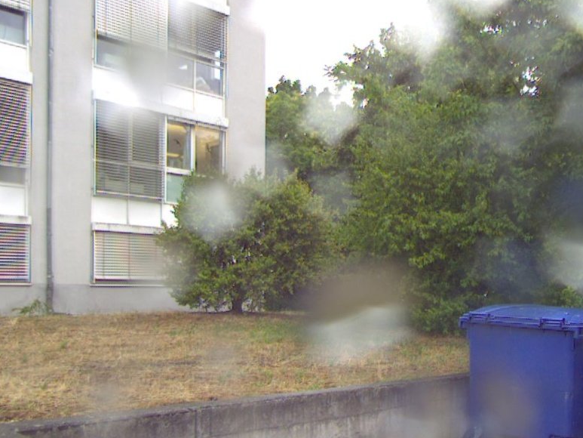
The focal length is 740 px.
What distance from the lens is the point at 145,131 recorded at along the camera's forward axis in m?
20.3

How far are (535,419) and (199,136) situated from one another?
19644 millimetres

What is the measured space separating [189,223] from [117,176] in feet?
12.4

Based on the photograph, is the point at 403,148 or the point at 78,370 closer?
the point at 78,370

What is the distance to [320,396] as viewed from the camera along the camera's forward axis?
576cm

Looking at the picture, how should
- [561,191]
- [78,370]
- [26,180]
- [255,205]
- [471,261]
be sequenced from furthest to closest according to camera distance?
[26,180]
[255,205]
[471,261]
[561,191]
[78,370]

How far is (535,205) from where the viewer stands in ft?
37.1

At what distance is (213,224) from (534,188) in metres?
6.48

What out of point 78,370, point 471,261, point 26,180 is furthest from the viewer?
point 26,180

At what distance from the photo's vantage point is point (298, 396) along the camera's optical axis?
5.58 metres

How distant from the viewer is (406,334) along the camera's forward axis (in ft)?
34.5

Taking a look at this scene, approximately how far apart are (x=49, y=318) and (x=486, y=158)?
782cm

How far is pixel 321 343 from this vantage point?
9861mm

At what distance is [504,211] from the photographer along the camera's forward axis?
485 inches

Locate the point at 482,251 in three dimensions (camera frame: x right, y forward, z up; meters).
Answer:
(2.92, 11.35, -0.47)

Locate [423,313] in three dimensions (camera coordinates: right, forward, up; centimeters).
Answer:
(206, 1153, -142)

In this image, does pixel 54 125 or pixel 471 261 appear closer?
pixel 471 261

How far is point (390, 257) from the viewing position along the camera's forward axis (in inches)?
499

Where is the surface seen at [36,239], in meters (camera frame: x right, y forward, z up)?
(-5.92, 17.28, -0.46)

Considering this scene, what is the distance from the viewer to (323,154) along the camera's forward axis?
110 ft

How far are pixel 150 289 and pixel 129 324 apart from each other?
6736 millimetres

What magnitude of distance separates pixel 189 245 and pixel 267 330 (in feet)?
16.0

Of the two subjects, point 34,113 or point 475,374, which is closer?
point 475,374
